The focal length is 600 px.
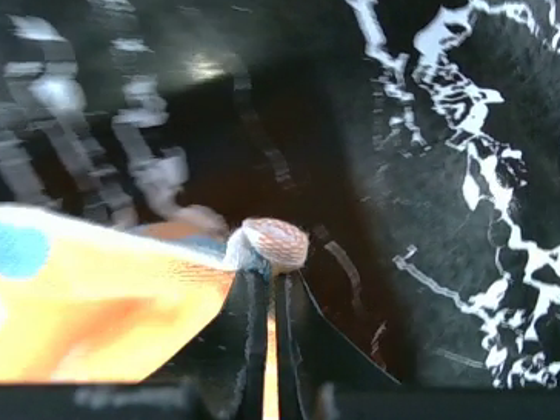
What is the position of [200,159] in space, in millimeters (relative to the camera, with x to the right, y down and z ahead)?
(-37, -24, 280)

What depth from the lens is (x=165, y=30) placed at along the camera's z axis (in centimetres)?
25.6

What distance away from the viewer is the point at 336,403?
3.4cm

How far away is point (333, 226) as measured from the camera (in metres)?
0.281

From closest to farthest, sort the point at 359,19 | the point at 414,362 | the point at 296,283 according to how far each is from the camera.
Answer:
the point at 296,283 → the point at 359,19 → the point at 414,362

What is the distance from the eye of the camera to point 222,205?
0.946ft

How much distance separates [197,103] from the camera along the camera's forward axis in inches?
10.54

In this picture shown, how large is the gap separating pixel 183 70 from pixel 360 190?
9.4cm

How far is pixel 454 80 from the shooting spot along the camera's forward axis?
24.0 cm

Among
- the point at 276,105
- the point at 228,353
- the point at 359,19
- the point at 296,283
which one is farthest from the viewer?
the point at 276,105

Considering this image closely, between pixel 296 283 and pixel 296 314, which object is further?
pixel 296 283

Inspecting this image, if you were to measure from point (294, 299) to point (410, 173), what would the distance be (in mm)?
155

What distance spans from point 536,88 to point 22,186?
0.247 meters

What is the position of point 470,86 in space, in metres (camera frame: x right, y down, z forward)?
(0.076, -0.049, 0.239)

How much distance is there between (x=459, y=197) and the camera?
0.856 ft

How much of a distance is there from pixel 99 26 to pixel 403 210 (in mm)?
157

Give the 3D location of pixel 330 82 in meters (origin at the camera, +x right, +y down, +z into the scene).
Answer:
(0.021, -0.053, 0.251)

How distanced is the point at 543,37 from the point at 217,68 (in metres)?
0.131

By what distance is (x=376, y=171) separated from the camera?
0.866 feet

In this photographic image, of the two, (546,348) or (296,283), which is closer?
(296,283)

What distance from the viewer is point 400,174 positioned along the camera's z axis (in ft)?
0.860

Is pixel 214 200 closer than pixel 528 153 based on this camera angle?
No

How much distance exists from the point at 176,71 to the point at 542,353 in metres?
0.215
